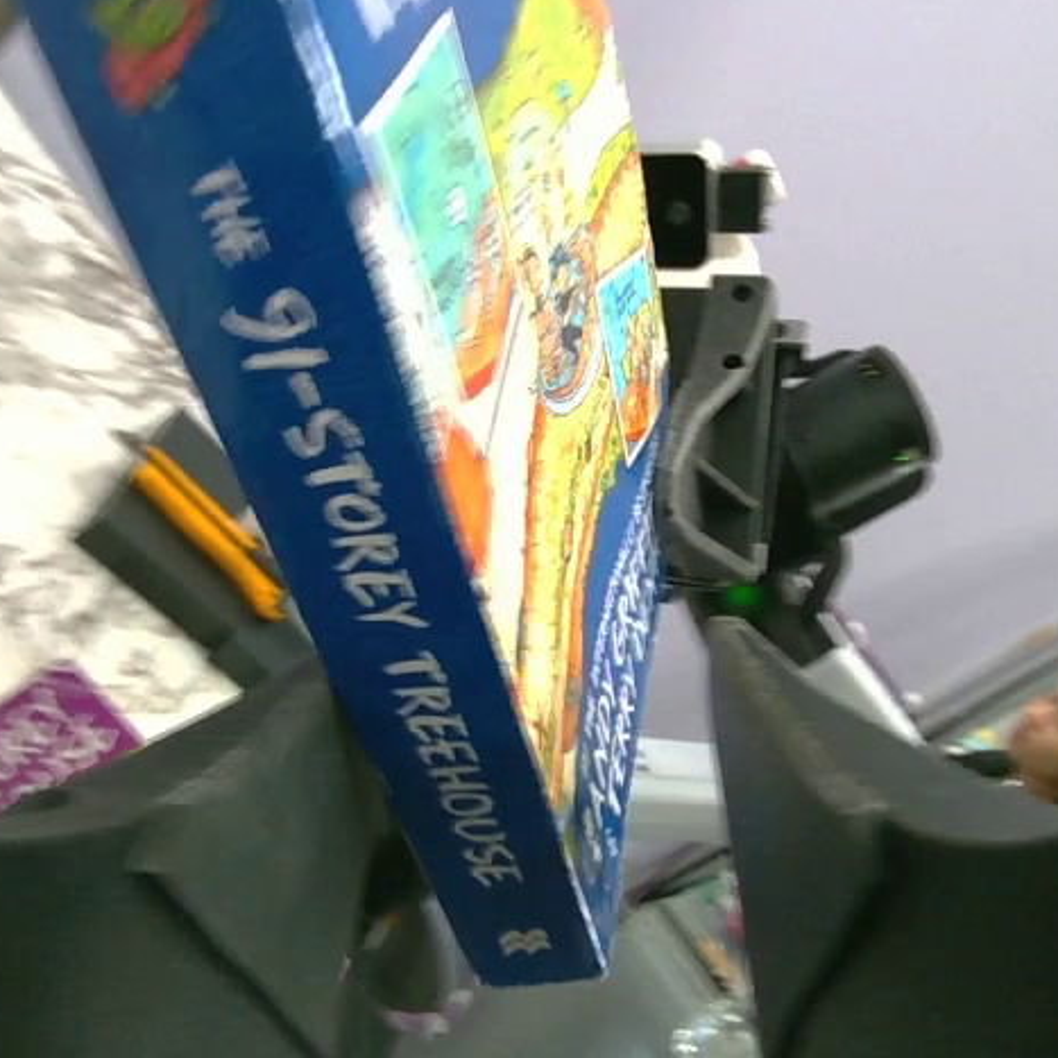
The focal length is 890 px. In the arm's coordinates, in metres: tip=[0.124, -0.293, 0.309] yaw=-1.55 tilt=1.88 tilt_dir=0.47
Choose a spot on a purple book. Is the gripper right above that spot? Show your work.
Purple book: at (55, 728)
Going straight down, the gripper lands at: (549, 637)
Error right in the picture ≈ -0.016 m
Error up in the picture ≈ 0.193 m (measured parallel to the ground, though from here the point appears below the landing spot)
Picture right, in the arm's axes = (cos(yaw), sin(yaw)) = (cos(-1.55), sin(-1.55)) = (0.021, -1.000)
Picture up, in the arm's axes = (-sin(yaw), cos(yaw)) = (1.000, 0.021)
Move = error right × picture right + error up × picture up = -0.016 × (0.021, -1.000) + 0.193 × (1.000, 0.021) = (0.193, 0.020) m
Goal = tip + move = (0.124, -0.293) + (0.193, 0.020) = (0.317, -0.273) m
Length of the move = √(0.193² + 0.020²) = 0.194 m
Lined up (within 0.02 m)? 0.194 ≥ 0.02, so no
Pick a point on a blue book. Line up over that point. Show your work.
Blue book: at (372, 173)
Going straight down, the gripper lands at: (549, 637)
Error right in the picture ≈ -0.064 m
Error up in the picture ≈ -0.050 m (measured parallel to the ground, though from here the point appears above the landing spot)
Picture right, in the arm's axes = (cos(yaw), sin(yaw)) = (cos(-1.55), sin(-1.55)) = (0.021, -1.000)
Picture up, in the arm's axes = (-sin(yaw), cos(yaw)) = (1.000, 0.021)
Move = error right × picture right + error up × picture up = -0.064 × (0.021, -1.000) + (-0.050) × (1.000, 0.021) = (-0.051, 0.063) m
Goal = tip + move = (0.124, -0.293) + (-0.051, 0.063) = (0.073, -0.230) m
Length of the move = √((-0.051)² + 0.063²) = 0.081 m
Lined up to begin with (within 0.02 m)? 0.081 ≥ 0.02, so no
